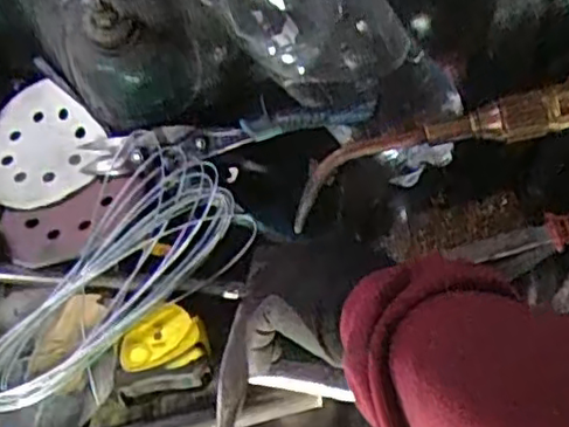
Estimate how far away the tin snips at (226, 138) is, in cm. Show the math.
Edge pixels: (92, 159), (374, 110)
True size ≈ 21.8 cm
Apparent size = sqrt((374 - 92)^2 + (159 - 110)^2) = 286 px
Focal length ≈ 750 px
Depth = focal length * true size / apparent size = 750 * 21.8 / 286 = 57.2 cm
